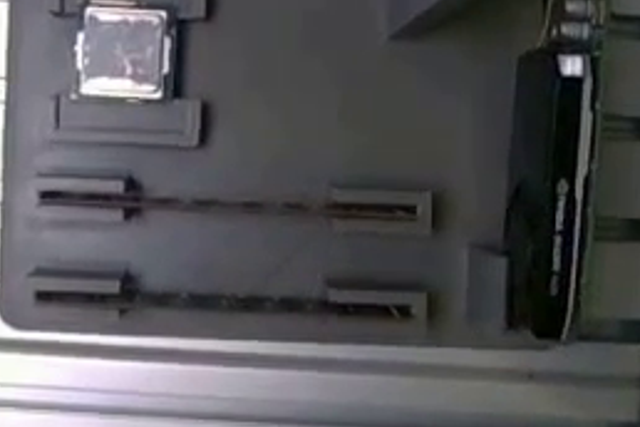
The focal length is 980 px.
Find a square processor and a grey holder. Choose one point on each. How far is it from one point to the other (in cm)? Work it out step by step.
Square processor: at (122, 50), depth ≈ 35.8 cm
Grey holder: at (269, 73), depth ≈ 36.9 cm
Gap across the image ≈ 5.4 cm
Depth gap = 36.9 - 35.8 = 1.1 cm
Straight-line distance = sqrt(gap across the image^2 + depth gap^2) = sqrt(5.4^2 + 1.1^2) = 5.5 cm
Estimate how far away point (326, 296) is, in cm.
36.8
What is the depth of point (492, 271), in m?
0.34
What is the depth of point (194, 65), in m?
0.37
